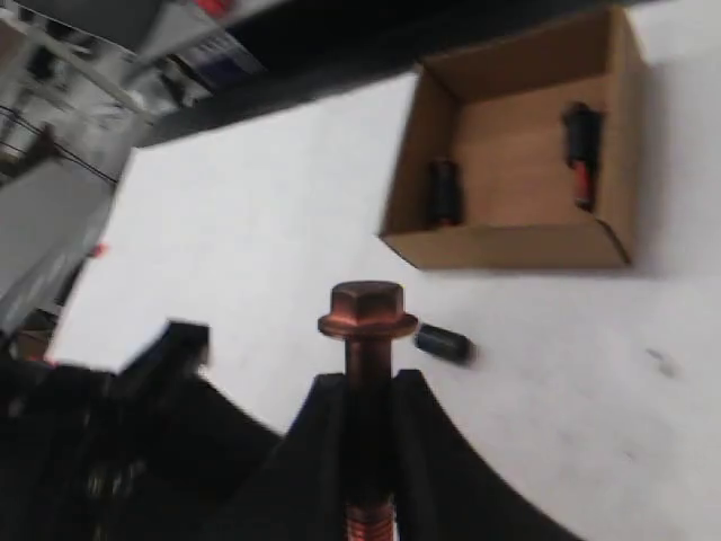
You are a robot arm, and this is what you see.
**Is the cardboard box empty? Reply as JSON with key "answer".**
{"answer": "no"}

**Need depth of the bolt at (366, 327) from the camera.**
3.9in

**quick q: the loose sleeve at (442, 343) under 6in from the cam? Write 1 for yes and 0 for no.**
0

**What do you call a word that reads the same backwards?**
A palindrome

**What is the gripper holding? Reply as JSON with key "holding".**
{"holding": "a copper-coloured hex-head bolt"}

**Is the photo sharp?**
No, the photo is rather blurry overall.

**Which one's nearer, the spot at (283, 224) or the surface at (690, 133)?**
the surface at (690, 133)

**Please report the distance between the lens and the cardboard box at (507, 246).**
13.0in

